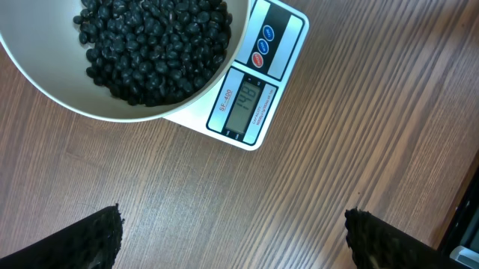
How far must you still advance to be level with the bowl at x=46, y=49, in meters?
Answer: 0.121
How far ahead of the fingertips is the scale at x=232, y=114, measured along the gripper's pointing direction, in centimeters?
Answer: 16.5
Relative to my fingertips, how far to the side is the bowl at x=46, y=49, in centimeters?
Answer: 14.6 left
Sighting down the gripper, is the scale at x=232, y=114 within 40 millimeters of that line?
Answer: yes
